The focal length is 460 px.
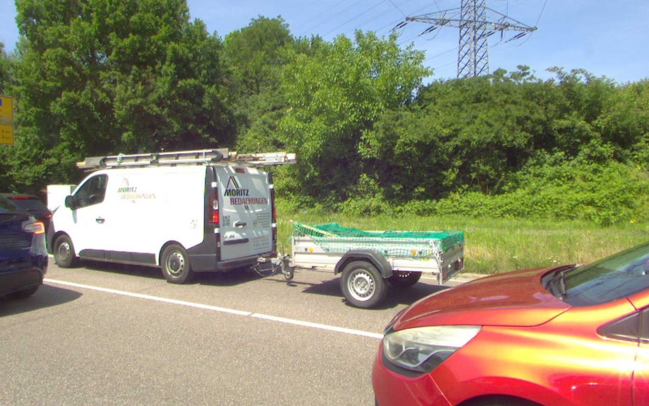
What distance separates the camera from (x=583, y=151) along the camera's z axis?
59.6 feet

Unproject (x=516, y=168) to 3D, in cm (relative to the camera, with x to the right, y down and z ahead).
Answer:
(761, -132, 1908)

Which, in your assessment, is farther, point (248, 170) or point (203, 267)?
point (248, 170)

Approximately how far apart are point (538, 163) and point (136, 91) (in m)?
18.3

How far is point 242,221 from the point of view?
7.77 meters

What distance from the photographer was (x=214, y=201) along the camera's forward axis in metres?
7.21

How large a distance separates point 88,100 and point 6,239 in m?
20.0

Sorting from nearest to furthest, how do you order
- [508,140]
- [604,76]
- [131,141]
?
[508,140], [604,76], [131,141]

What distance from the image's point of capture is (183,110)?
76.4 ft

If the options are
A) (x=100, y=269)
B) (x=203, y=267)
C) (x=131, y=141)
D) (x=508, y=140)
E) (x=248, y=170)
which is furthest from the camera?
(x=131, y=141)

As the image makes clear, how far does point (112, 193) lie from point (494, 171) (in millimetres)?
13914

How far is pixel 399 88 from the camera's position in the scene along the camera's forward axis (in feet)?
69.3

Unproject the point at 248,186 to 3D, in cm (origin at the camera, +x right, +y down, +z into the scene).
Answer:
(-132, -27, 796)

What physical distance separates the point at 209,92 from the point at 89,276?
17.4 m

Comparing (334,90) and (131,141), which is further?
(131,141)

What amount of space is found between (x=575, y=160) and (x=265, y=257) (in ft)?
50.4

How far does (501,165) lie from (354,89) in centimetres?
632

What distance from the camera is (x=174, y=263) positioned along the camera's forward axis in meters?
7.49

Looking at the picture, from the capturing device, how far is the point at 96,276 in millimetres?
8088

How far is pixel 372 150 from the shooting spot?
744 inches

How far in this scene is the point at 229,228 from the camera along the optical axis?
295 inches

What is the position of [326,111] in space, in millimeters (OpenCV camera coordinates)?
(55, -3811, 20033)

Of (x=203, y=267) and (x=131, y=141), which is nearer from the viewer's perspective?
(x=203, y=267)
